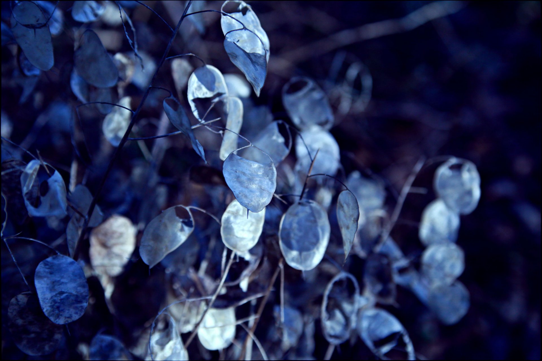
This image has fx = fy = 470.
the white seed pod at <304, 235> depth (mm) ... 274
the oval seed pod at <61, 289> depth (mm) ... 252
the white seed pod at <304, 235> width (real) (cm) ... 2.9
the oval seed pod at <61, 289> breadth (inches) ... 1.1
